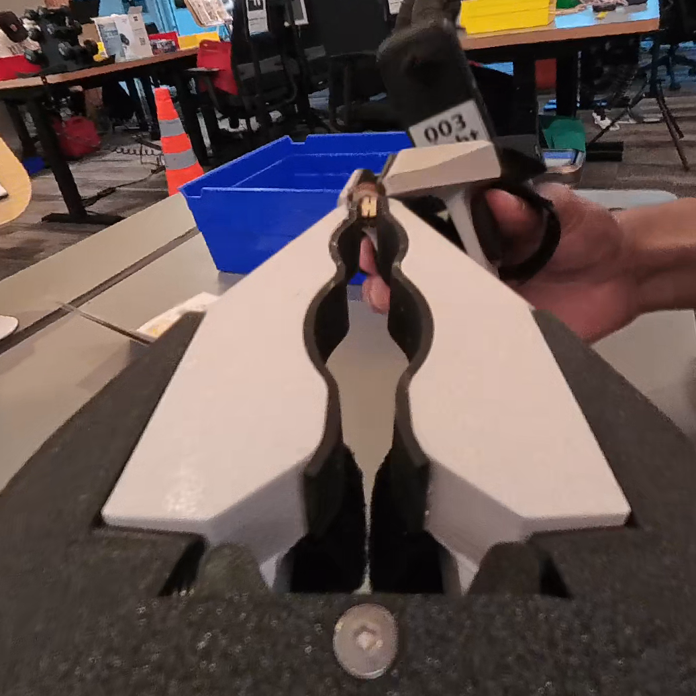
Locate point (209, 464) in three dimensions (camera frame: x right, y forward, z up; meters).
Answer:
(-0.018, 0.074, -0.014)

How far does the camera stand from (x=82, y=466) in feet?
0.24

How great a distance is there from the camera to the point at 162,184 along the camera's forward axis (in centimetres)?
347.7

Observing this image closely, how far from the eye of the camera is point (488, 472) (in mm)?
72

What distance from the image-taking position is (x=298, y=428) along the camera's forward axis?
78 millimetres

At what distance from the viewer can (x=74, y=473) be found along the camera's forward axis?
0.243 ft

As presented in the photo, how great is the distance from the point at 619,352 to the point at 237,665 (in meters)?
0.39

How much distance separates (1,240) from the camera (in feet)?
9.63

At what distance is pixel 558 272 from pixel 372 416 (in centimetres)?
15.9

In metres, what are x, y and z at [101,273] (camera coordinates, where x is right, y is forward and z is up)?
(-0.297, 0.662, 0.095)

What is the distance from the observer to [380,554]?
0.29 meters

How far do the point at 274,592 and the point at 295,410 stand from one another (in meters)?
0.03

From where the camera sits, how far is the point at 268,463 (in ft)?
0.24

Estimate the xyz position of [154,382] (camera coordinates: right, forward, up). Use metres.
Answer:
(-0.029, 0.086, -0.004)

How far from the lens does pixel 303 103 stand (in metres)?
3.44
